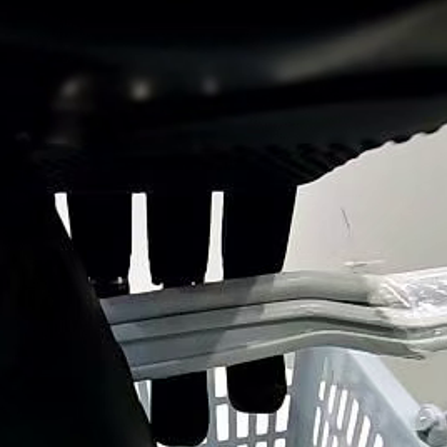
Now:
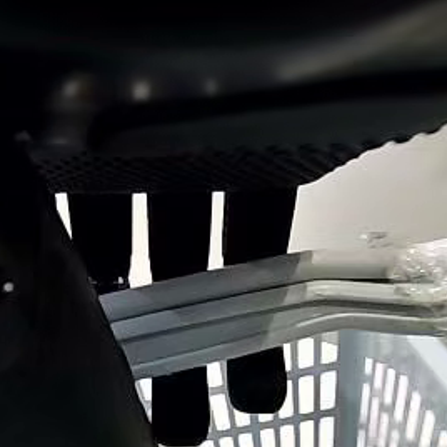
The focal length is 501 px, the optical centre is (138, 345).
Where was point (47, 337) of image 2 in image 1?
on the gripper
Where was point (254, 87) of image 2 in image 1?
on the gripper
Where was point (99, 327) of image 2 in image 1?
on the gripper
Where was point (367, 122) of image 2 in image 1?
on the gripper
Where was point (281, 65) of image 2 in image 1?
on the gripper
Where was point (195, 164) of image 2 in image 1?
on the gripper
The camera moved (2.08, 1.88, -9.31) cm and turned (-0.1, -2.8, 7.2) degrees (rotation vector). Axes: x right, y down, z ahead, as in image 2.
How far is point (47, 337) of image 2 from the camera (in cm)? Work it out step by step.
Match in image 1: it moves with the camera, so can't triangulate
Depth ≈ 5.5 cm
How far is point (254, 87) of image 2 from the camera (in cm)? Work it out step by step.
Match in image 1: it moves with the camera, so can't triangulate
Depth ≈ 5.3 cm
